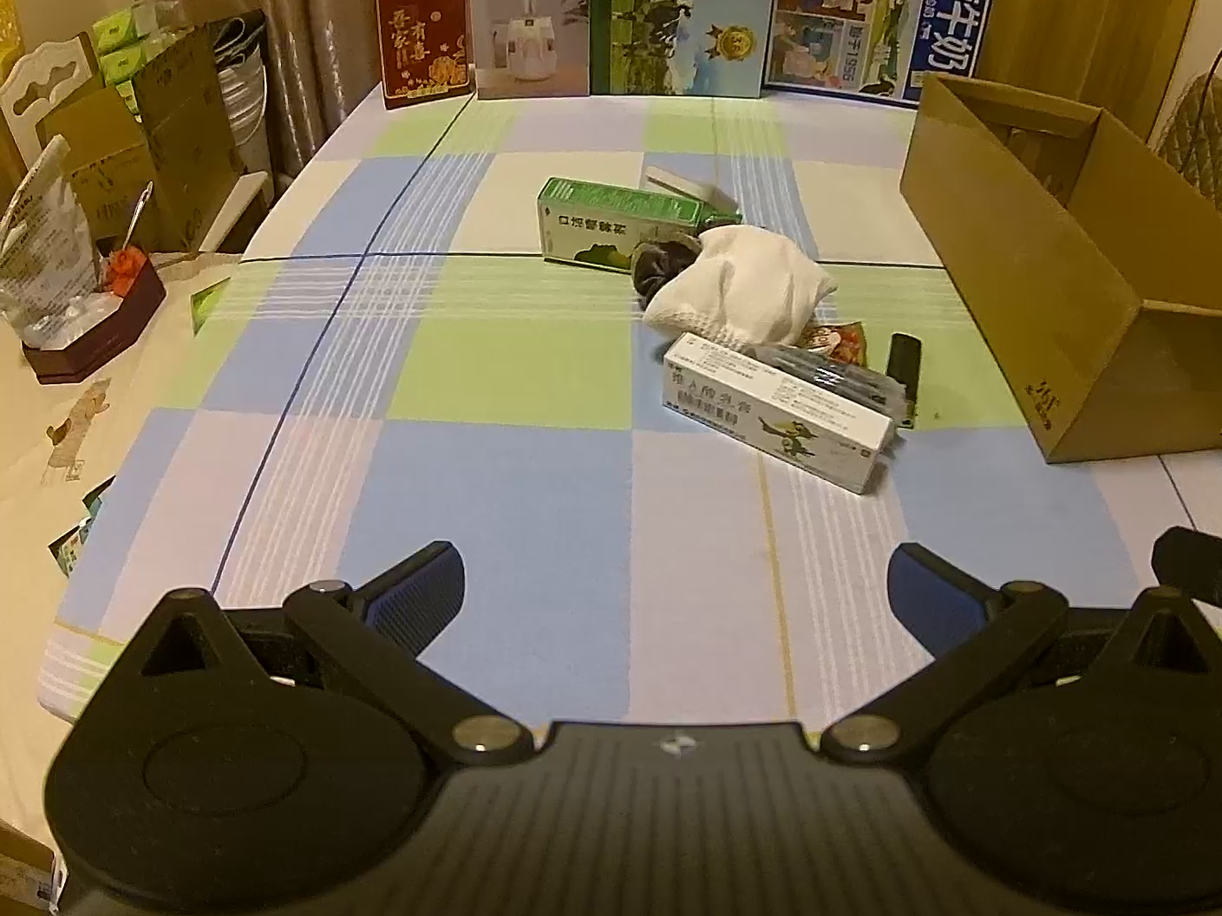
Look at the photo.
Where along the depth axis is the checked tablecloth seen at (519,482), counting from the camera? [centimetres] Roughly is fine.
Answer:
about 33 centimetres
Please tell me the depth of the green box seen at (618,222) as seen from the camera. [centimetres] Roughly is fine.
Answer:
about 43 centimetres
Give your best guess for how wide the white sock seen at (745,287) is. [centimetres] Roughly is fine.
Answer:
about 8 centimetres
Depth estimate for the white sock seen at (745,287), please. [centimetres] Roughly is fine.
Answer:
about 38 centimetres
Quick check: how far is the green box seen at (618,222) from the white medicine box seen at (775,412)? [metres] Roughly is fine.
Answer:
about 0.19 metres
